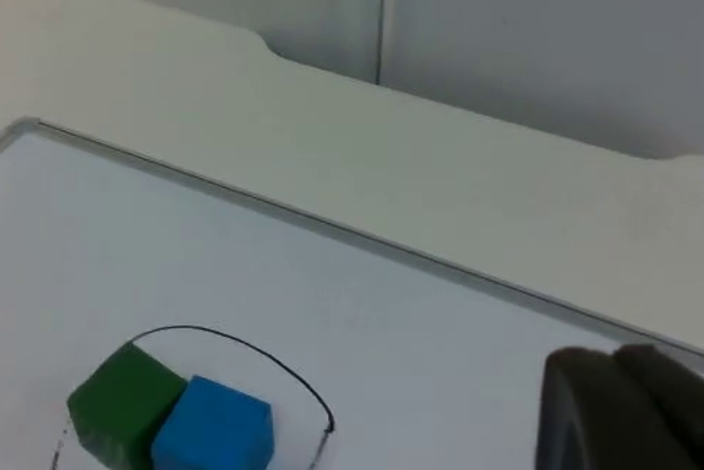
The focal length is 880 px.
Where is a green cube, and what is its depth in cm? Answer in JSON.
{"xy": [119, 409], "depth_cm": 48.9}
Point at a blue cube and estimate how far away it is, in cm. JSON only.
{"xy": [216, 443], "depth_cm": 47.1}
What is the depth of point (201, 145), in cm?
73.3
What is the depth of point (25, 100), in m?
0.78
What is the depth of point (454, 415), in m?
0.54
